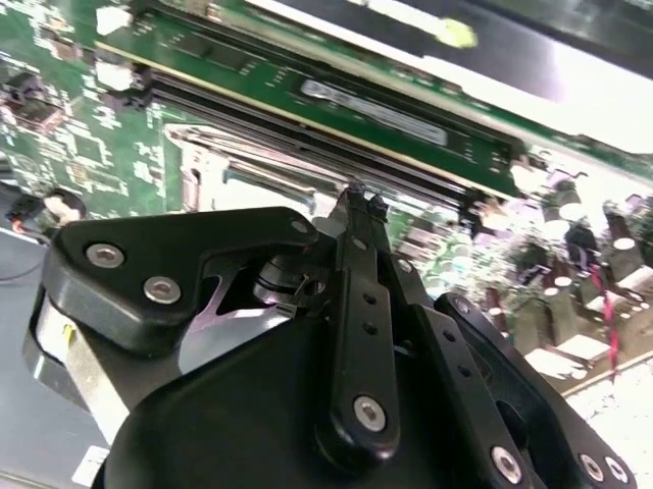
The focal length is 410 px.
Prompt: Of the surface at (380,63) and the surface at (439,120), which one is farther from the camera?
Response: surface at (439,120)

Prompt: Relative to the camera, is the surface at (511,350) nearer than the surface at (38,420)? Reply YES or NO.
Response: YES

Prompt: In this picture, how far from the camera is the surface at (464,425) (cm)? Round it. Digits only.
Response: 7

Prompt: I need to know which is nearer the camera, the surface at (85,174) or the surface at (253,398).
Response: surface at (253,398)

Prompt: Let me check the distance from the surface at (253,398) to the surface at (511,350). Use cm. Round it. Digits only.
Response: 7

